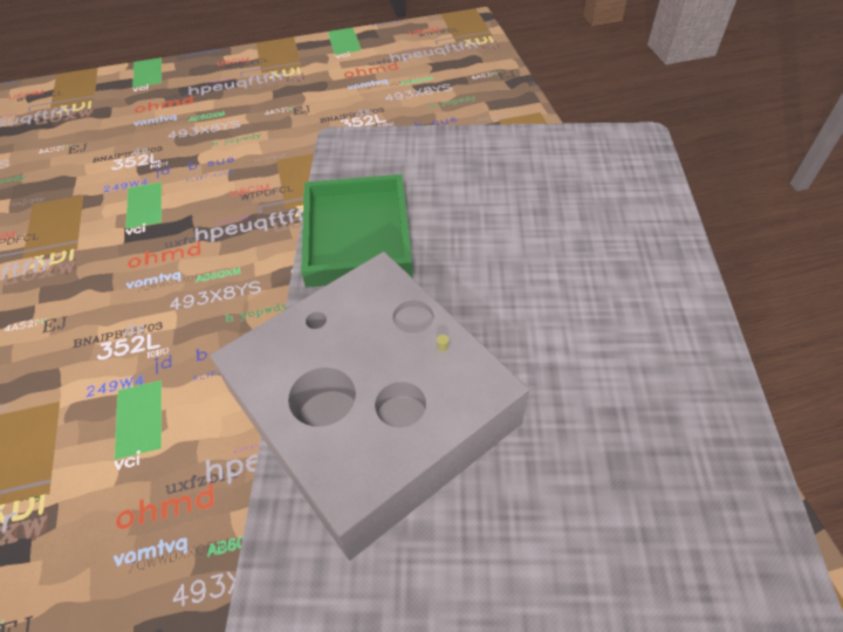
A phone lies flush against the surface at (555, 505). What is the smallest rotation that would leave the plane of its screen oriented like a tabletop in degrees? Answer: 0°
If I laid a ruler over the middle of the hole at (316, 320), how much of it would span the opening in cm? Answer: 1.1 centimetres
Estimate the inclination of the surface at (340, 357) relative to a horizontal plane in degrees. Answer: 0°
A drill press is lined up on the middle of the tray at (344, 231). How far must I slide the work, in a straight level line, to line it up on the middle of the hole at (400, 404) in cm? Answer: 14.4 centimetres
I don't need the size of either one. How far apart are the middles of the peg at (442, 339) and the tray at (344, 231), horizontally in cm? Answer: 12.1 centimetres
